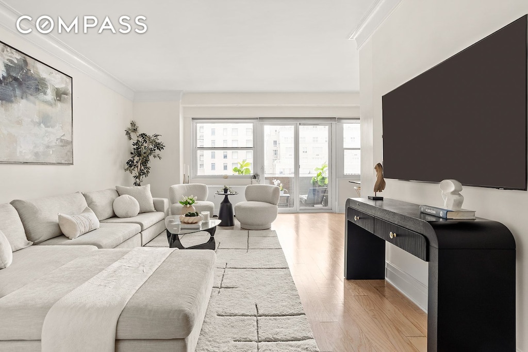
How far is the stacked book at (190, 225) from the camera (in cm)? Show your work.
Edges: (180, 226), (201, 225)
Real size ~ 24.5 cm
Size in the image = sqrt((201 - 180)**2 + (226 - 225)**2) = 21 px
Focal length ~ 330 px
Depth = focal length * real size / size in the image = 330 * 24.5 / 21 = 385.0 cm
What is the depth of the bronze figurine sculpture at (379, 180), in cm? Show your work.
Edges: (380, 163), (373, 200)
Real size ~ 33.8 cm
Size in the image = sqrt((380 - 373)**2 + (200 - 163)**2) = 38 px
Depth = focal length * real size / size in the image = 330 * 33.8 / 38 = 293.5 cm
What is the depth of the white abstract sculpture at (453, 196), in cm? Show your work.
Edges: (451, 179), (451, 210)
Real size ~ 17.3 cm
Size in the image = 210 - 179 = 31 px
Depth = focal length * real size / size in the image = 330 * 17.3 / 31 = 184.2 cm
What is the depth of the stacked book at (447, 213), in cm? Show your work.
Edges: (419, 210), (475, 216)
Real size ~ 30.6 cm
Size in the image = sqrt((475 - 419)**2 + (216 - 210)**2) = 56 px
Depth = focal length * real size / size in the image = 330 * 30.6 / 56 = 180.3 cm
